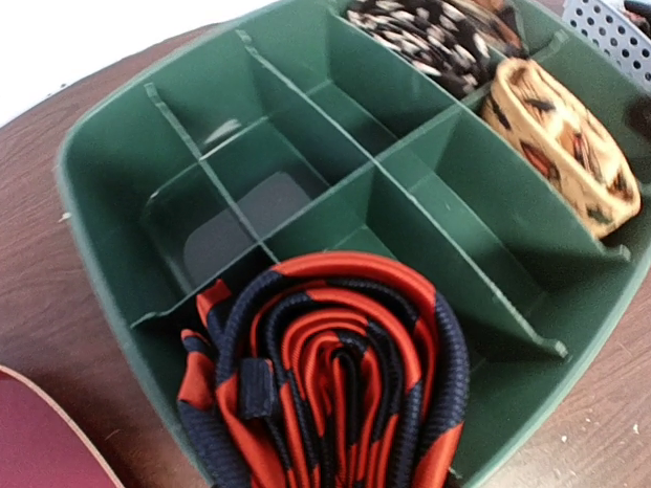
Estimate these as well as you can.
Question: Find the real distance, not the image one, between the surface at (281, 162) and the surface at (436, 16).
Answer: 13.7 cm

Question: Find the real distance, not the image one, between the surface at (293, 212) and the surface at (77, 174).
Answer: 12.5 cm

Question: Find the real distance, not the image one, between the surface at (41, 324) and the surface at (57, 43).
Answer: 30.1 cm

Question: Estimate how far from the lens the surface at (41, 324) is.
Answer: Roughly 19.6 cm from the viewpoint.

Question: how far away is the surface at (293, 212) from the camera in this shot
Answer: Approximately 20.8 cm.

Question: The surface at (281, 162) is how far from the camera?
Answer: 22.0 cm or so.

